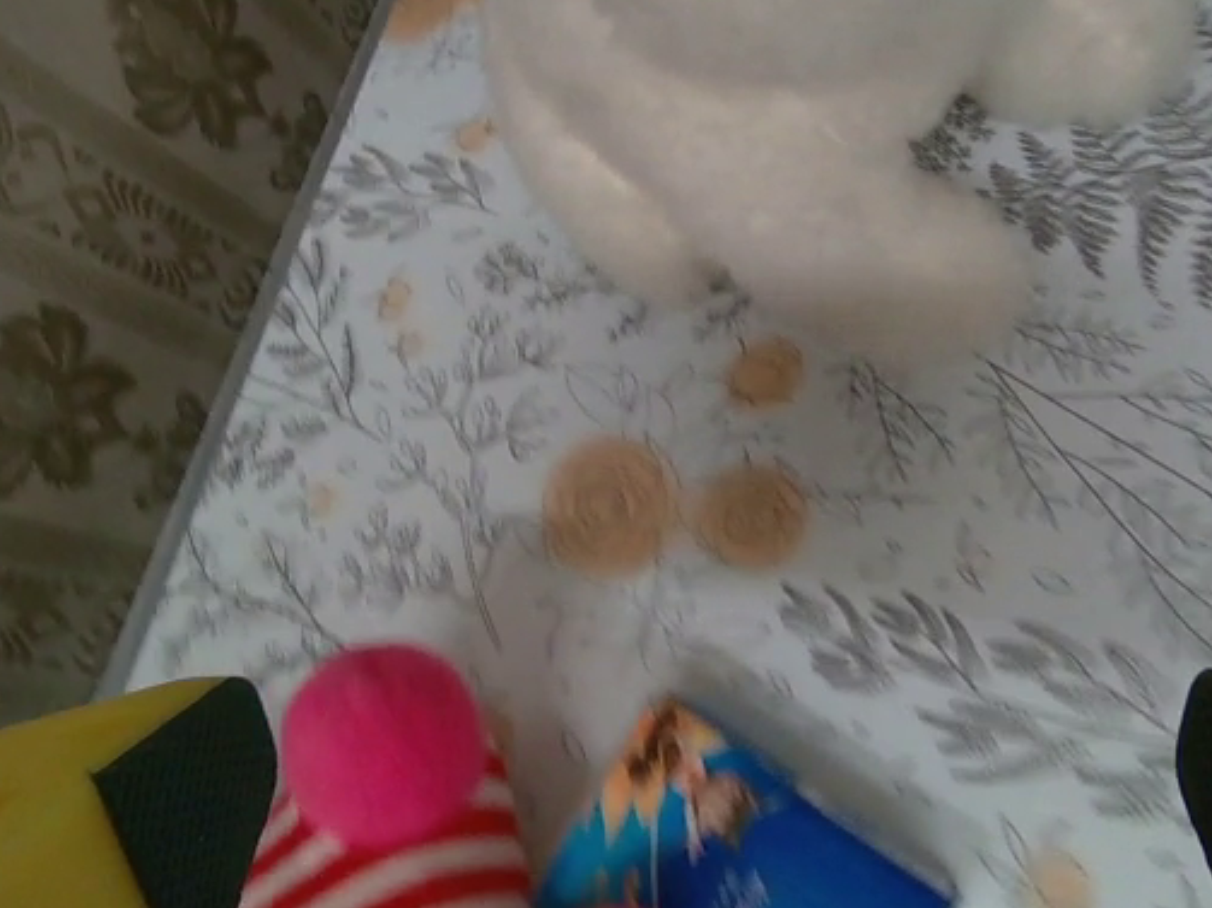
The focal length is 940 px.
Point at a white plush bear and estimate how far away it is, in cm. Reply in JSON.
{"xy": [769, 13], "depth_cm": 12.7}
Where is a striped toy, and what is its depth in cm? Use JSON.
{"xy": [396, 856], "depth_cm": 18.4}
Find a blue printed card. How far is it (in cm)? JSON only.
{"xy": [757, 892], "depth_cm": 18.3}
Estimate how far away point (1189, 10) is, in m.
0.227
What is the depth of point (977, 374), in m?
0.235
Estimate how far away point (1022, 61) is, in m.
0.225
